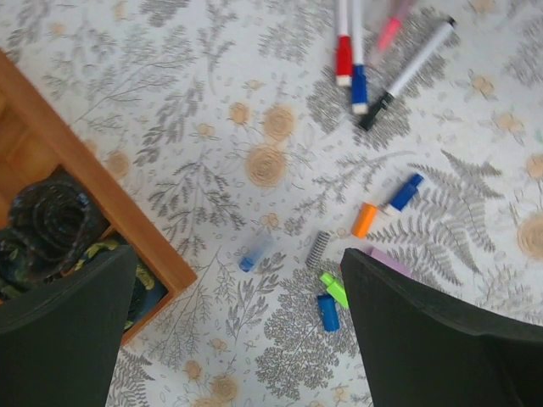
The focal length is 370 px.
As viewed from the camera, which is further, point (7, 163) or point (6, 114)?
point (7, 163)

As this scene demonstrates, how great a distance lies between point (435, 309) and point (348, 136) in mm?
257

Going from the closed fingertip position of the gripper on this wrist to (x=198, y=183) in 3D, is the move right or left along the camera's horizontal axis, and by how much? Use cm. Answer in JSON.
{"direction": "left", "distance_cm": 6.1}

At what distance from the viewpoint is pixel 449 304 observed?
0.090 meters

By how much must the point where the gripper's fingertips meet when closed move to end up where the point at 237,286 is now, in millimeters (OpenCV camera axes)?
(-21, 63, 217)

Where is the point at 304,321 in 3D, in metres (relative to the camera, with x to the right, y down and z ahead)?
(0.031, 0.115, 0.355)

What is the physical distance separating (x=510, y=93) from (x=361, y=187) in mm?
134

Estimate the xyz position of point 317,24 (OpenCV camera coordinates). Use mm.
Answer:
(40, -156, 322)

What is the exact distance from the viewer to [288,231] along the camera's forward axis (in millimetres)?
349

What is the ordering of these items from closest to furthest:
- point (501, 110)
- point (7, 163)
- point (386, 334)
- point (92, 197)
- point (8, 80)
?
1. point (386, 334)
2. point (501, 110)
3. point (92, 197)
4. point (8, 80)
5. point (7, 163)

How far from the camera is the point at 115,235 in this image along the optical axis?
0.335m

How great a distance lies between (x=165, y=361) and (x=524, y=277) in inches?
13.98

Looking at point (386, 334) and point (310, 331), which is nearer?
point (386, 334)

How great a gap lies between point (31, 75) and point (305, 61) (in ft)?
0.992

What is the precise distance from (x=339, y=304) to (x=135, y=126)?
0.270 m

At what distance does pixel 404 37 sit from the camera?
309mm

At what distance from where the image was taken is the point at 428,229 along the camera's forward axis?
323 millimetres

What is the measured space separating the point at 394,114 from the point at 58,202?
32.7cm

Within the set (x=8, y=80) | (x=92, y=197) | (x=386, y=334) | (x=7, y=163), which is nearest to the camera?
(x=386, y=334)

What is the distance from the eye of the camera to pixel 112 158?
378 mm

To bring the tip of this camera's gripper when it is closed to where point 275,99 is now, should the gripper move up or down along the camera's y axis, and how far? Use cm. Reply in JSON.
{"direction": "up", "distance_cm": 11.5}

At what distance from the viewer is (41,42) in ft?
1.243

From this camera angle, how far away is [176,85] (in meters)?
0.354

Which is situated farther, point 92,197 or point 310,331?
point 310,331

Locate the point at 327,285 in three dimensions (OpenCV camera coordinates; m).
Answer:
(0.051, 0.075, 0.337)

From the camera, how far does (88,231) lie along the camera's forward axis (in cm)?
31.6

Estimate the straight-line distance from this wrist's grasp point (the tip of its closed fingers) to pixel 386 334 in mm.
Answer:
65
